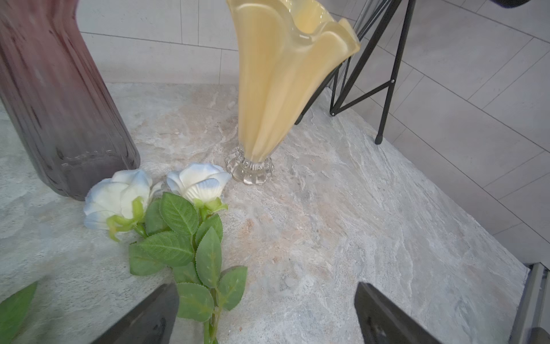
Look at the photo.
the surface at <346, 268> distance to camera: 11 inches
the surface at <260, 145> vs the surface at <402, 328> nearer camera: The surface at <402, 328>
the surface at <489, 329> depth from viewpoint: 12 inches
the surface at <128, 317> camera range: 3 inches
sensor-to-surface at <180, 35> distance: 17 inches
point-to-point distance the surface at <180, 35>–the surface at <479, 234>: 31 inches
